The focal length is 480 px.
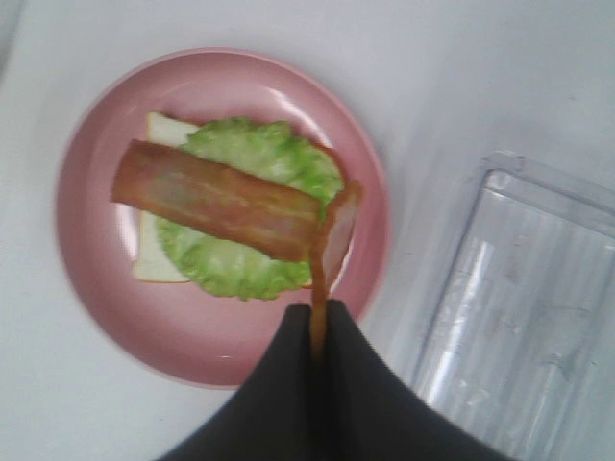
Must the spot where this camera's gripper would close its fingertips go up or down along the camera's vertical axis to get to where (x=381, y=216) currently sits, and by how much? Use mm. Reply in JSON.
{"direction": "up", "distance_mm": 29}

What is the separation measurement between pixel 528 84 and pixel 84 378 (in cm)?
35.2

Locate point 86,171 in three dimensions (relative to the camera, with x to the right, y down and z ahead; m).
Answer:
(-0.139, -0.026, 0.304)

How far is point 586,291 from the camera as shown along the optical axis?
320mm

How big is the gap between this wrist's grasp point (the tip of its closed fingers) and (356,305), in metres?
0.18

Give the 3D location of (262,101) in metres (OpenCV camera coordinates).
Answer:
(-0.029, -0.072, 0.311)

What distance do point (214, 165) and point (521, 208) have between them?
0.659ft

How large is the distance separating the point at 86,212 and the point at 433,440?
0.29m

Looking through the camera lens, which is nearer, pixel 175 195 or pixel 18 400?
pixel 175 195

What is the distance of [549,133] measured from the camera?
1.047ft

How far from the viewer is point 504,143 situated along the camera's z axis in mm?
319

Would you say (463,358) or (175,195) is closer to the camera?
(175,195)

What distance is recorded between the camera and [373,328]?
322 mm

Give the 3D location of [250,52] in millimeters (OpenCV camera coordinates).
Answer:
(-34, -96, 288)

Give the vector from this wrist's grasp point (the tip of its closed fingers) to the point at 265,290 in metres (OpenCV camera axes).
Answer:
(-0.026, 0.016, 0.173)

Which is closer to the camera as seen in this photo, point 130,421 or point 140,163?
point 140,163

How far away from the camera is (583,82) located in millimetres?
319

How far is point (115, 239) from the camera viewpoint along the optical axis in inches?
12.28

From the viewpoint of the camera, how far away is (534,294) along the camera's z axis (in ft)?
1.05

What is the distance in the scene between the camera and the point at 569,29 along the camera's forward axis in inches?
12.53

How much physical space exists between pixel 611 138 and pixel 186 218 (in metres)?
0.28

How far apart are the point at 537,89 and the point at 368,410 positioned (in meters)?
0.30

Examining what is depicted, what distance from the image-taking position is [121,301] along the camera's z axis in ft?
1.01

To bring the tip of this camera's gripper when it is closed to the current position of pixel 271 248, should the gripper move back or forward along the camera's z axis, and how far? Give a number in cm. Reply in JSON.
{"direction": "forward", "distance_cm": 16.8}

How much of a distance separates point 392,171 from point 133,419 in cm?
23.8
